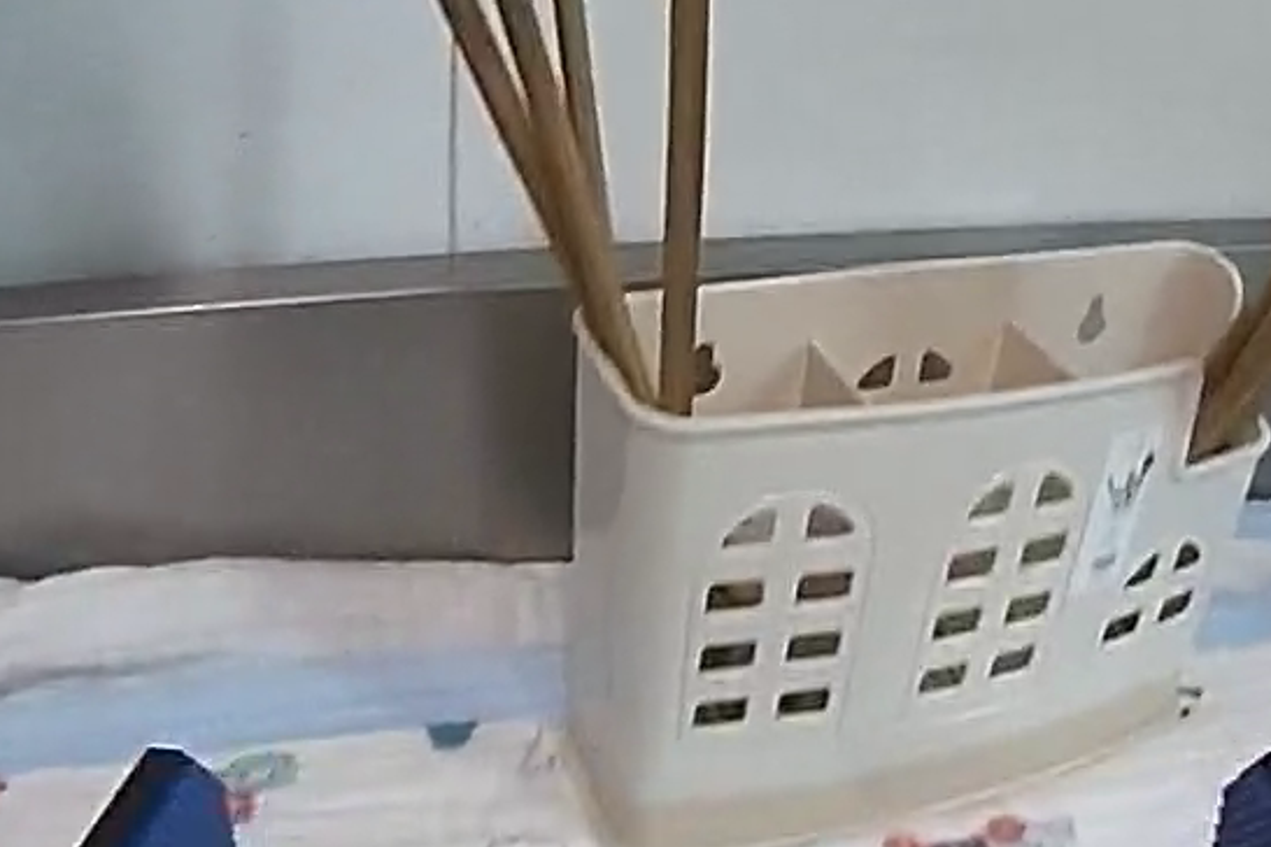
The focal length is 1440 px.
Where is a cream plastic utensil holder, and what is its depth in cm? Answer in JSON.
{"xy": [906, 573], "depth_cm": 34.7}
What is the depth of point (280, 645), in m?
0.421
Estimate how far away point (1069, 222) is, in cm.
51.3
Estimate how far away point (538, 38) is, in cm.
29.0
